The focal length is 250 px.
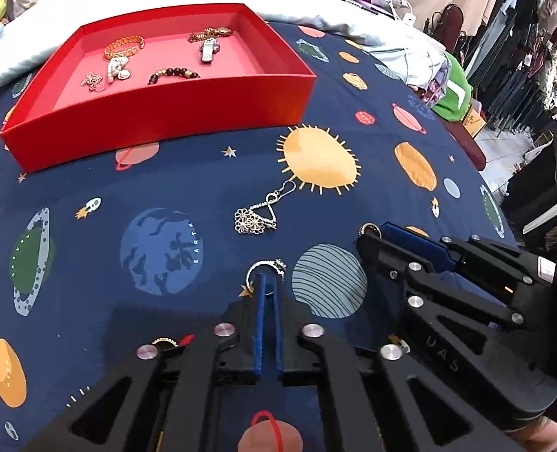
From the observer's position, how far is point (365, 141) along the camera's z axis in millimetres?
212

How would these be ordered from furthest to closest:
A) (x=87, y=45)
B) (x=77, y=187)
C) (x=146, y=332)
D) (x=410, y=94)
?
(x=410, y=94)
(x=87, y=45)
(x=77, y=187)
(x=146, y=332)

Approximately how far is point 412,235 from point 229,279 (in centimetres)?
11.5

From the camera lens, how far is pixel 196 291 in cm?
12.7

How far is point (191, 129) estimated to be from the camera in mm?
164

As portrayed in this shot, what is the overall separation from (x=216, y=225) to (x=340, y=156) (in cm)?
11.3

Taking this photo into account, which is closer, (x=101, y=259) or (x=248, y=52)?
(x=101, y=259)

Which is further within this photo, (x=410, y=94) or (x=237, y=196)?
(x=410, y=94)

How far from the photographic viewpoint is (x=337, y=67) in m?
0.284

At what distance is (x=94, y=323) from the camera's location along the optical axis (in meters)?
0.103

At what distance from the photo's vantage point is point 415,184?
20.3cm

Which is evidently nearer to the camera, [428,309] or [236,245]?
[428,309]

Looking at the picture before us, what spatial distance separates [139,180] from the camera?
0.147 metres

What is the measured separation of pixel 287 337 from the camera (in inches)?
3.14

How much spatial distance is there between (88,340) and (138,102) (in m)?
0.145

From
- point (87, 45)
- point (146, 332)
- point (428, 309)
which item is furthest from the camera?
point (87, 45)

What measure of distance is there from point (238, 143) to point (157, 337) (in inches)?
5.52

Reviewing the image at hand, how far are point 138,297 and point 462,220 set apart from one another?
10.76 inches

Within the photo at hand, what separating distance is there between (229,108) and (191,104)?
28 mm

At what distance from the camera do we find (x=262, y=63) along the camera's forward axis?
22.9 centimetres

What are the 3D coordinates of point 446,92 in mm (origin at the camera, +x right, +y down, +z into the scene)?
(783, -600, 839)

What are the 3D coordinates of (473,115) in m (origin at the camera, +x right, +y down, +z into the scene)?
(1.578, -0.857, 1.413)

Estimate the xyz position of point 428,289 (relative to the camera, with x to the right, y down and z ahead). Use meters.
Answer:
(0.069, 0.030, 0.098)
